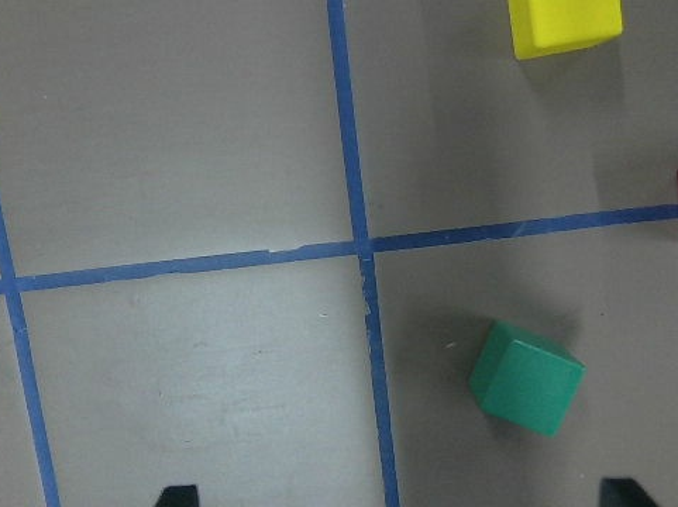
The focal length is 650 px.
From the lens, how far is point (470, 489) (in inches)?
17.96

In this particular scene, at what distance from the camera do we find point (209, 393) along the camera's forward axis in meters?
0.448

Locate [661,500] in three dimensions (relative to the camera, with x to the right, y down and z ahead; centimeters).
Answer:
(22.7, 17.4, 45.6)

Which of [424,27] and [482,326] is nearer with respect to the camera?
[424,27]

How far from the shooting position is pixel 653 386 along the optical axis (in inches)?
17.44

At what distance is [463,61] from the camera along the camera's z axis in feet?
1.352

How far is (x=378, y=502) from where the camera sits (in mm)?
458

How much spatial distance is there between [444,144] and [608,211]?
11.6 cm

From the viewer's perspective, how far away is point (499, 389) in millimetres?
393

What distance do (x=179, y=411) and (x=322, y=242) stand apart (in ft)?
0.504

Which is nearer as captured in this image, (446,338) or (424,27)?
(424,27)

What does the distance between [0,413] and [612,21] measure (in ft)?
1.515

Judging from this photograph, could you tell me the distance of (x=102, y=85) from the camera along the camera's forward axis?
0.417m

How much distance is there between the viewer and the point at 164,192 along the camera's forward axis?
1.402 feet

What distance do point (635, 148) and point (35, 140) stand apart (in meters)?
0.385

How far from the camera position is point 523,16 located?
0.377 meters

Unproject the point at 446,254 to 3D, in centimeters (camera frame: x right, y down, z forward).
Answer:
(7.1, 0.0, 43.1)

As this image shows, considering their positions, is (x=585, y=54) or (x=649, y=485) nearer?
(x=585, y=54)

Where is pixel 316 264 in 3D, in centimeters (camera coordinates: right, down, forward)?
(-1.5, 0.7, 43.3)

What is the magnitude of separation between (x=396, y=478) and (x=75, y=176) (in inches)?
11.72

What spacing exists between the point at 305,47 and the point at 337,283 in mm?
153
